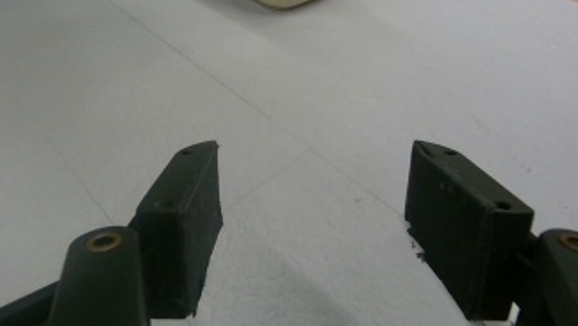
Question: From this vantage point, how far off is the spot at pixel (152, 278)?
Answer: It's 71 millimetres away.

Question: Determine whether the spot at pixel (573, 41) is positioned at a distance of less than 200 millimetres from the camera.
Answer: No

Question: Does the spot at pixel (305, 255) or the spot at pixel (569, 118) sit farther from the camera?
Answer: The spot at pixel (569, 118), I'd say.

Question: whats closer to the camera the spot at pixel (305, 239) or the spot at pixel (395, 122)
Answer: It looks like the spot at pixel (305, 239) is nearer.

Question: If you stretched a string from the spot at pixel (569, 118) straight to the spot at pixel (395, 122), how long would it be?
Answer: It's about 104 millimetres.

Question: From the spot at pixel (573, 41), how far is the spot at pixel (332, 285)?
Answer: About 269 millimetres, straight-line.

Question: In the actual world, the spot at pixel (152, 278) is how far from the spot at pixel (305, 255)?
Answer: Just about 89 millimetres.

Question: what depth is the spot at pixel (332, 285) at
Answer: Looks like 145 millimetres.

